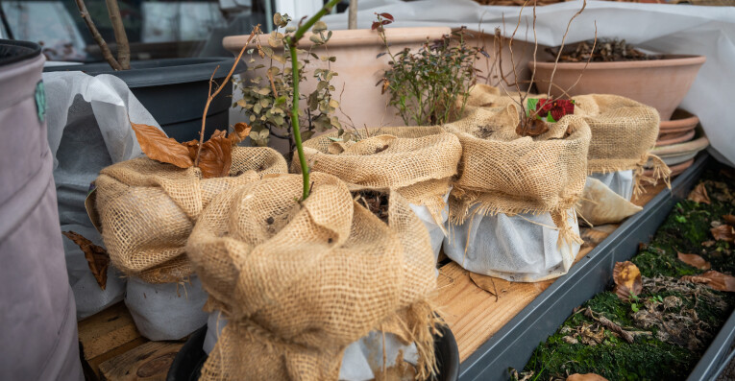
Query: From the camera's viewpoint, is the surface at column 278, row 281 closer in than the surface at column 368, row 45? Yes or no?
Result: yes
Query: Estimate the camera's range to the white plastic bag at column 82, row 161. [cm] Number only.
Result: 81.8
Query: the black plastic pot at column 176, row 90 further from lens than the surface at column 253, row 276
Yes or no?
Result: yes
Query: What's the distance from my viewpoint to the surface at column 333, row 311? [cm] Number only.
Result: 47.1
Query: Please give distance of the black plastic pot at column 176, row 90 from the white plastic bag at column 82, row 161. [cm] Number only.
Result: 18.2
Query: The surface at column 333, row 311 is how far from the surface at column 278, row 281? [cm] Number only.
Result: 5.6
